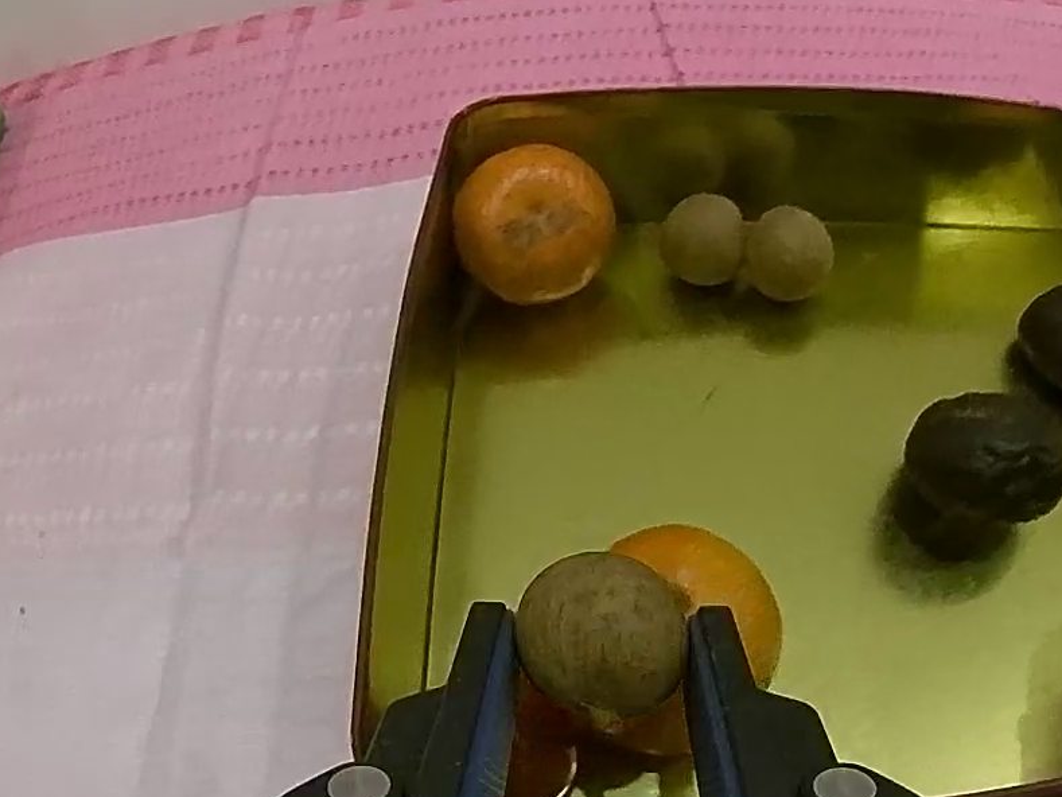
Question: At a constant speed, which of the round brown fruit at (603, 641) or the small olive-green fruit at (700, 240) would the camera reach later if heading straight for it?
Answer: the small olive-green fruit

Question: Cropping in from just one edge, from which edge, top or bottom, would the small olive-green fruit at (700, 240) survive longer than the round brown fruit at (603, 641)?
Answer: bottom

